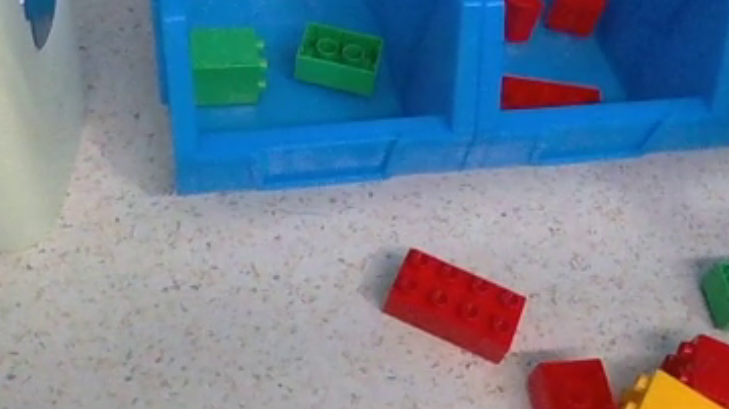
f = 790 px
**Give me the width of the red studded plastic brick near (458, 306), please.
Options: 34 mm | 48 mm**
34 mm

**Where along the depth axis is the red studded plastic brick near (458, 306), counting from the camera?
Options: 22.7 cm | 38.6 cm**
38.6 cm

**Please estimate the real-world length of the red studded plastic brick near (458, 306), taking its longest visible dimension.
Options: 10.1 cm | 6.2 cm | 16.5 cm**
6.2 cm

